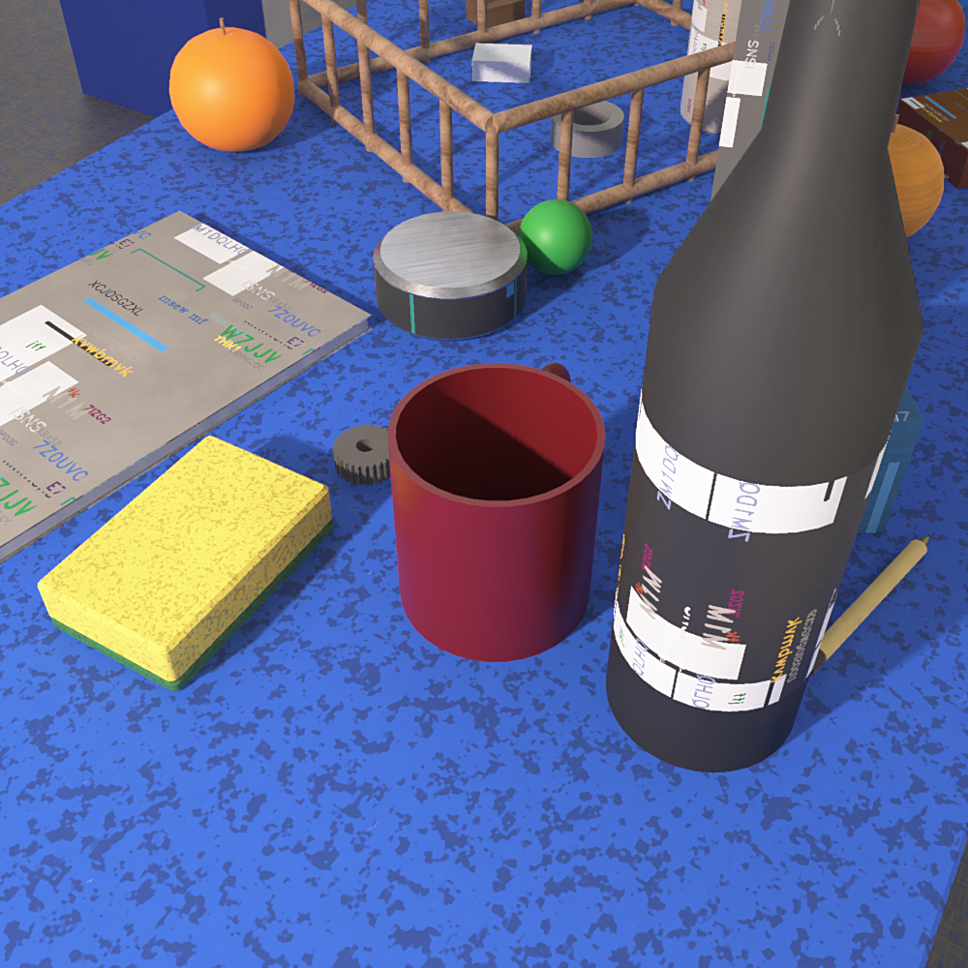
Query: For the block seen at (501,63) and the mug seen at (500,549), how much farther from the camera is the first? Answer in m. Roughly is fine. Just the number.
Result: 0.43
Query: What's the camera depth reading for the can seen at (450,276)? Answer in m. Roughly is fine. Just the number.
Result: 0.61
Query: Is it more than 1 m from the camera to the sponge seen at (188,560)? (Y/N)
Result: N.
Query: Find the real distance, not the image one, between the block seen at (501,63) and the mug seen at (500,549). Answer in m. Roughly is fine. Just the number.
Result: 0.54
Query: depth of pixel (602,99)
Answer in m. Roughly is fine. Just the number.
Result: 0.66
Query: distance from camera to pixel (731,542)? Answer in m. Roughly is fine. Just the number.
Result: 0.34
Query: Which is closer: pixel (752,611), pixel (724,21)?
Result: pixel (752,611)
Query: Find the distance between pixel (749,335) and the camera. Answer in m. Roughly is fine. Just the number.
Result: 0.30
